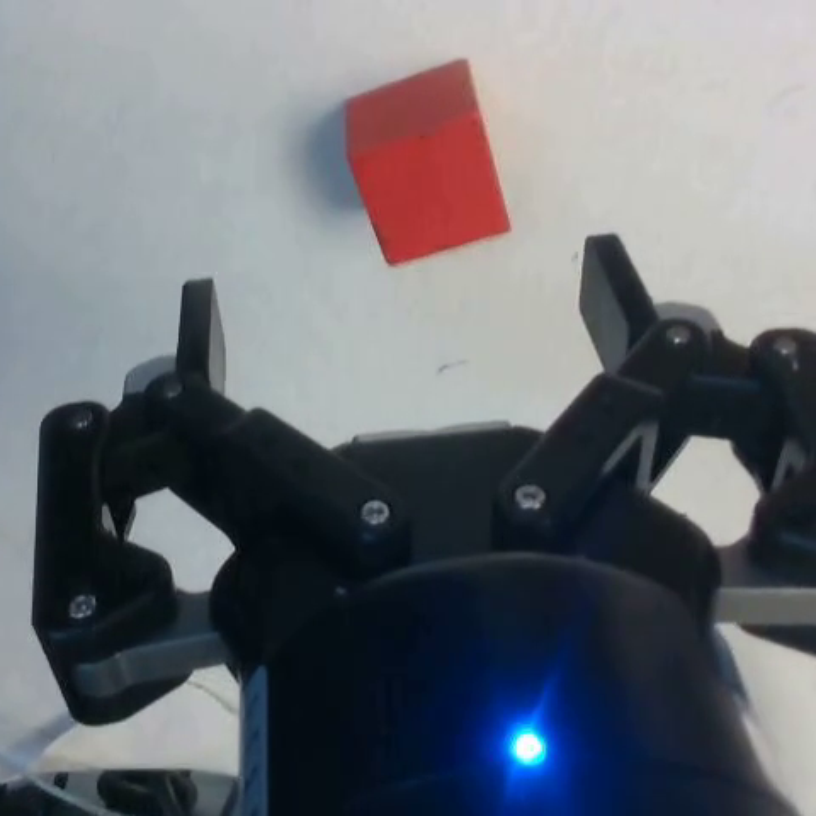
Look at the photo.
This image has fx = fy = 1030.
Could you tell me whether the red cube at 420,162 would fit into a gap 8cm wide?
Yes.
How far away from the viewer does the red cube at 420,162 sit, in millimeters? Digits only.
367
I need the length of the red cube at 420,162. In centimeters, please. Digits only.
6.7
